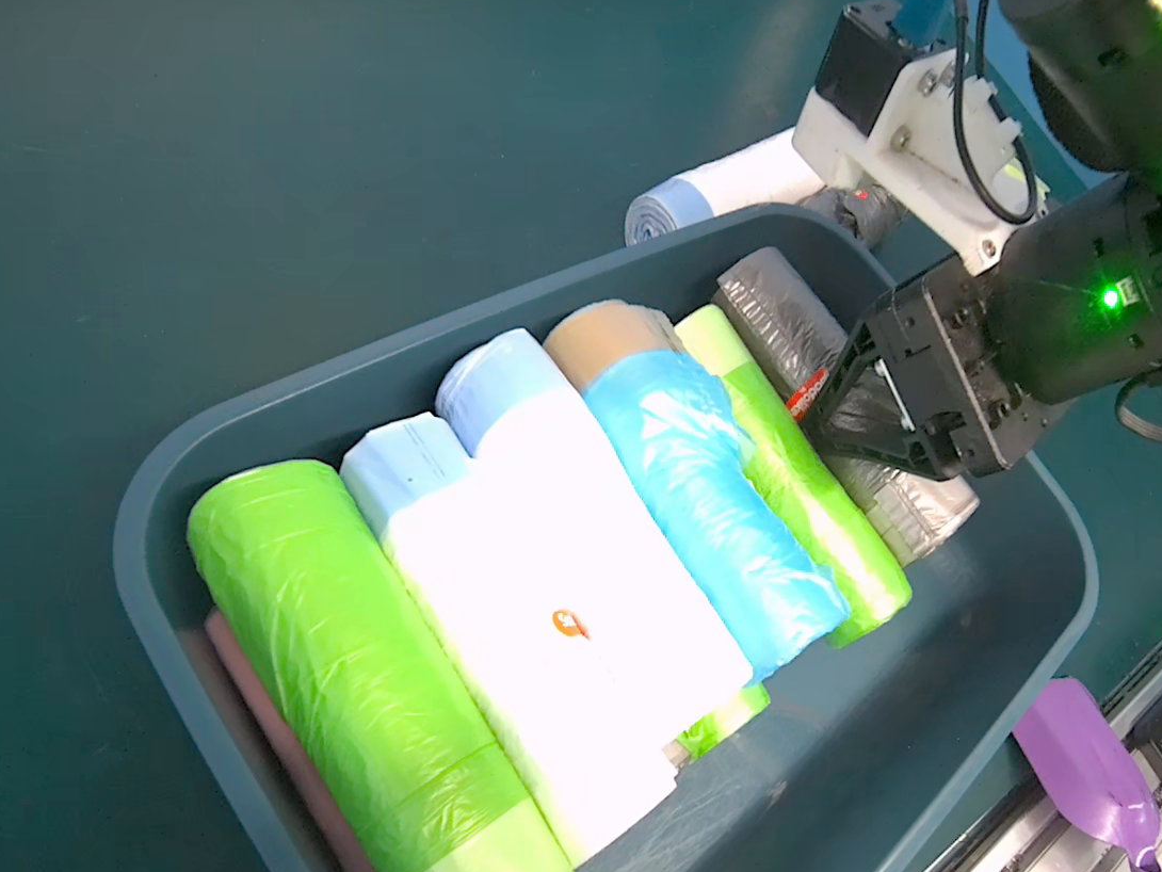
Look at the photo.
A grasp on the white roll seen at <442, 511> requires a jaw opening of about 40 millimetres.
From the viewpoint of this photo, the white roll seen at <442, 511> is 228 millimetres away.
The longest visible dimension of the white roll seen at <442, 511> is 141 millimetres.
